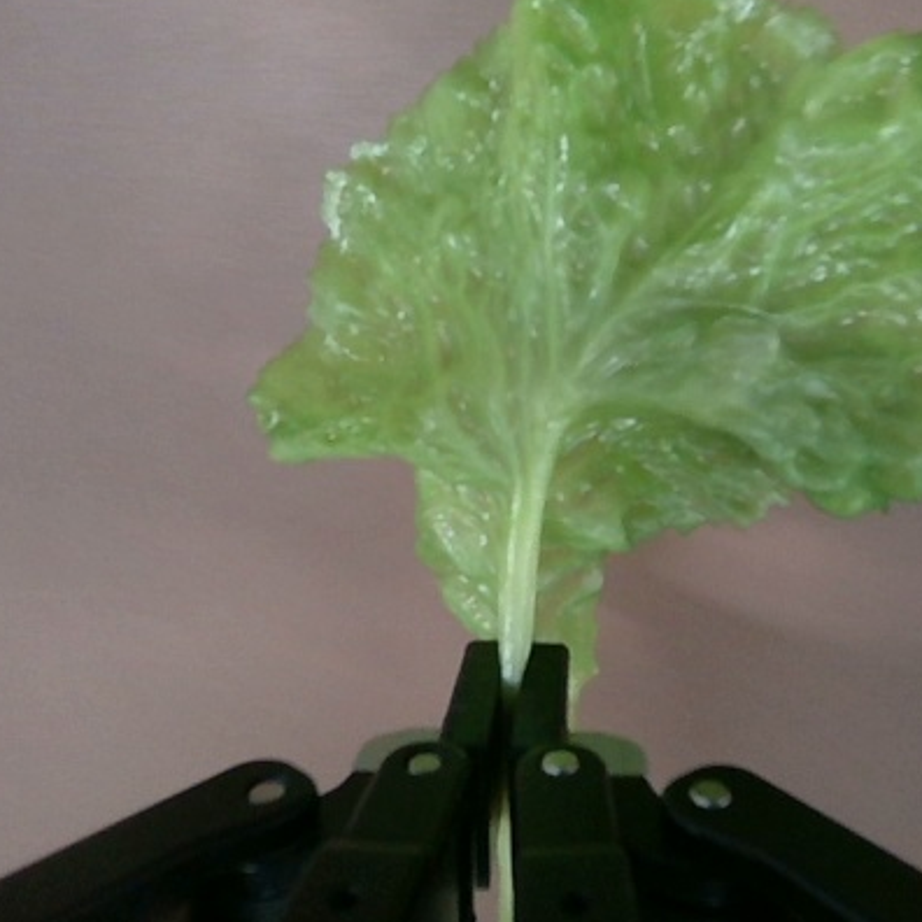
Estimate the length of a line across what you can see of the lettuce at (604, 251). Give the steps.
Actual size ≈ 10.0 cm
Edges: (436, 81), (862, 511)
Apparent size = √((862 − 436)² + (511 − 81)²) = 605 px
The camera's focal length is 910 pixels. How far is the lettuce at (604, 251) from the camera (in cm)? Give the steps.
Depth = focal length × actual size ÷ apparent size = 910 × 10.0 ÷ 605 = 15.0 cm
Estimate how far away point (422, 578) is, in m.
0.23
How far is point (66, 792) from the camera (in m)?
0.24
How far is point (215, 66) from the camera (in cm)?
21.3
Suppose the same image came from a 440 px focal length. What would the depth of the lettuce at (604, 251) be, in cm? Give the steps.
Depth = focal length × actual size ÷ apparent size = 440 × 10.0 ÷ 605 = 7.3 cm
